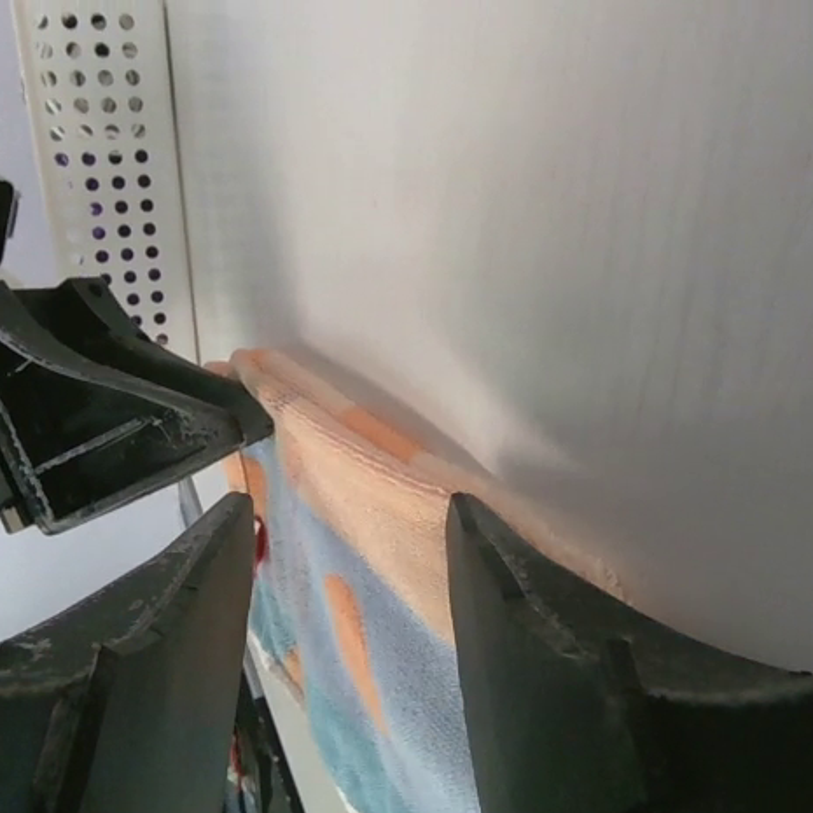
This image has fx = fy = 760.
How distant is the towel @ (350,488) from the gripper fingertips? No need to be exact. 4 cm
